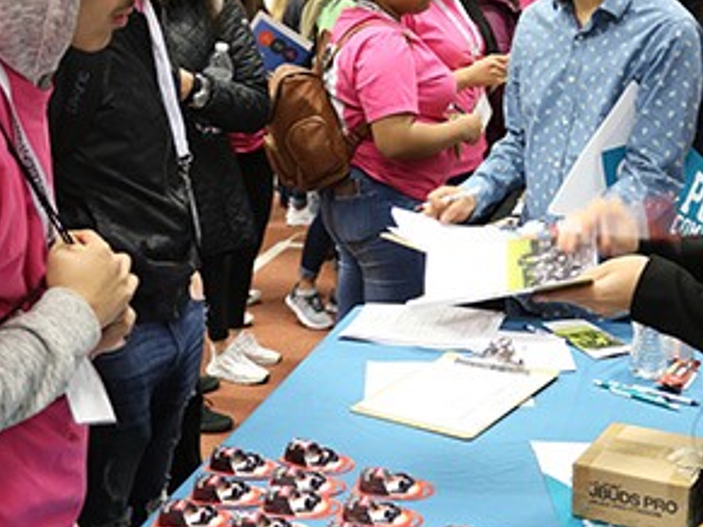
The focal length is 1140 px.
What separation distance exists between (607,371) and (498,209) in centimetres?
98

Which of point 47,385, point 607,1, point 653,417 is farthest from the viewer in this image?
point 607,1

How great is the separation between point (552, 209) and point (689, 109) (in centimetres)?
64

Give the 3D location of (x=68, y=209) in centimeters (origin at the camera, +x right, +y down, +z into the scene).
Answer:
(-55, -11, 222)

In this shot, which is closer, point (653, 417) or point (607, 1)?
point (653, 417)

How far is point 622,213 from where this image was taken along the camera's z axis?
196 centimetres

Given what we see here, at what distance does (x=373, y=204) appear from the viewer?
3.49 metres

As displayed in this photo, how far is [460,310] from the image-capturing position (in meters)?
2.59

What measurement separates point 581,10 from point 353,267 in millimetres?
1205

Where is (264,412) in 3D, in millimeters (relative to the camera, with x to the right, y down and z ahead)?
(-156, 267, 2047)

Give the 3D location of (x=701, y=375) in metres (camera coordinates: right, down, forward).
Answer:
(0.67, 0.21, 2.18)

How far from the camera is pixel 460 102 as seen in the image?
363cm

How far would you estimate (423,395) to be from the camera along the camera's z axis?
2.10 metres

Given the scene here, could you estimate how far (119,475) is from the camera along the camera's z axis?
2.17 metres

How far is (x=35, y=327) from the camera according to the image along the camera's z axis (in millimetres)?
1235

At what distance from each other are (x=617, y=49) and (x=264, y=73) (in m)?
1.24

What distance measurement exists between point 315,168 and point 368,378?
1.33 m

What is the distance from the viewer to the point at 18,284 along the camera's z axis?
4.21ft

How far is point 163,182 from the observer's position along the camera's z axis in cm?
228

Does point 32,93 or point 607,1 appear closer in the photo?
point 32,93

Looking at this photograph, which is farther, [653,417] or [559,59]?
[559,59]

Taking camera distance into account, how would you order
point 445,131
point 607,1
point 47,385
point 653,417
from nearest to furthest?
1. point 47,385
2. point 653,417
3. point 607,1
4. point 445,131

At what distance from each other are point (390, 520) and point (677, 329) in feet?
1.59
